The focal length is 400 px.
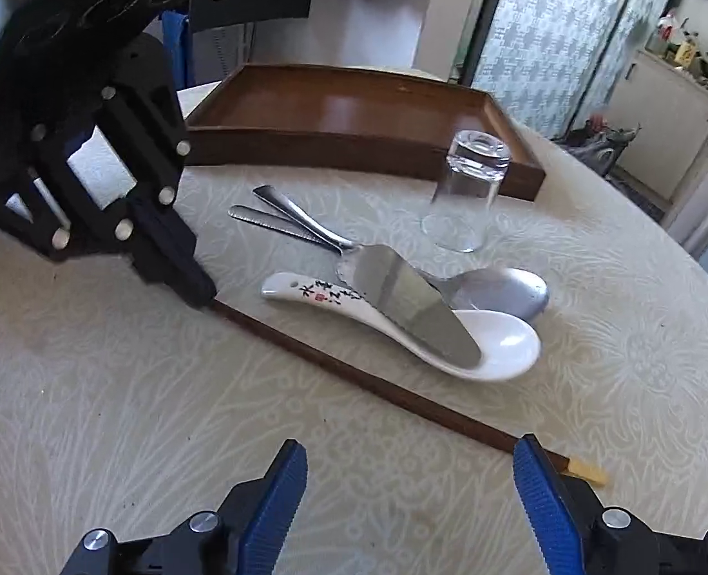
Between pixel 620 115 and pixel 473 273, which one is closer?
pixel 473 273

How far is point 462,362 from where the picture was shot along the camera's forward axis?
16.4 cm

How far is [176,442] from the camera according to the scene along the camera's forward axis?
138 mm

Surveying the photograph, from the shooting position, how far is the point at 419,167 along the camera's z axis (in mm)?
272

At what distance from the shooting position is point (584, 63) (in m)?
1.196

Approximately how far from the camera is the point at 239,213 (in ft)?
0.761

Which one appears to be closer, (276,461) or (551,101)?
(276,461)

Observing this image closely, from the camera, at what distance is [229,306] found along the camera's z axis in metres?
0.186

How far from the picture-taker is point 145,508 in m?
0.118

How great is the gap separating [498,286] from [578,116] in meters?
1.824

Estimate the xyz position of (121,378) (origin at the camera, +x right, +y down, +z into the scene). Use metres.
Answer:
(-0.106, 0.036, 0.153)

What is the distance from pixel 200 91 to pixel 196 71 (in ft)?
2.672

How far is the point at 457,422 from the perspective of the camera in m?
0.155

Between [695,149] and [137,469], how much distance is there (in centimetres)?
217.8

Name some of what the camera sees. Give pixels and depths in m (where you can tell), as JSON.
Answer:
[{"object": "wooden tray", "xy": [359, 152], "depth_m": 0.267}, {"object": "cake server", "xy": [411, 297], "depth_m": 0.184}, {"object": "metal spoon", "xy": [504, 290], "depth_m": 0.185}, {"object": "upturned glass", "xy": [469, 187]}]

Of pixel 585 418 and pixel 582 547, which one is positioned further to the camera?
pixel 585 418

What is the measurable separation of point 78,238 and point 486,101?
0.394 m

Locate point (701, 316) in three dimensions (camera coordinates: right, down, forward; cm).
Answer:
(27.6, 1.3, 22.7)
